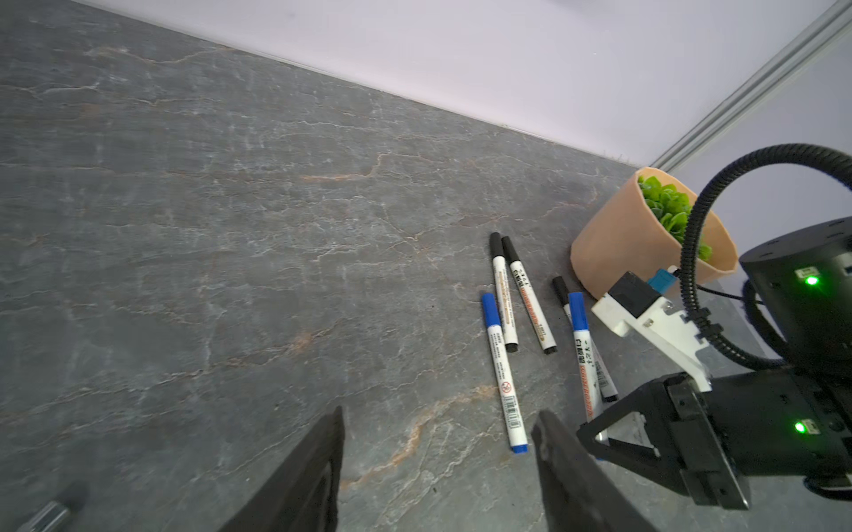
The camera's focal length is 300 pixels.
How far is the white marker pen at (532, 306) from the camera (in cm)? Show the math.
True size ~ 13.4 cm
Edge pixels: (503, 237), (552, 352)
Size in pixels = sqrt((552 - 503)**2 + (352 - 237)**2) = 125 px
Depth = focal length * true size / size in pixels = 300 * 13.4 / 125 = 32.2 cm
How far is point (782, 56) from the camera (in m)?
0.53
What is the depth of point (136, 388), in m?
0.19
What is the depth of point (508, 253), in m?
0.36
